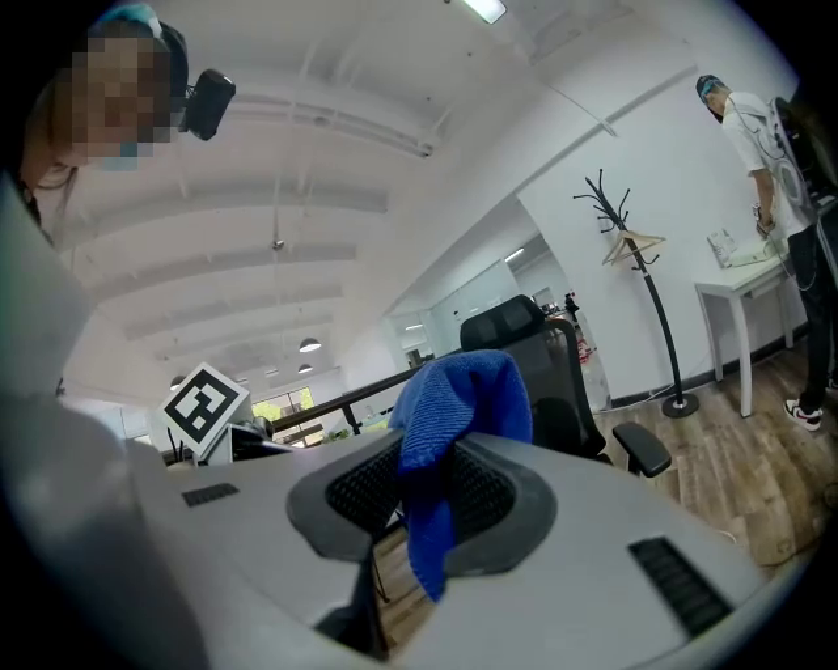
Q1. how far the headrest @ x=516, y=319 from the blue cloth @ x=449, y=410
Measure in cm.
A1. My estimate is 78.0cm.

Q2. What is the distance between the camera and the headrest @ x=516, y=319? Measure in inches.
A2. Close to 30.6in.

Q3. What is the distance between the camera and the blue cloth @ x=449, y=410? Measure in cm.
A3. 9.5cm, roughly.

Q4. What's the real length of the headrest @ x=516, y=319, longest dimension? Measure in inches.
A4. I'd put the headrest @ x=516, y=319 at 13.7in.

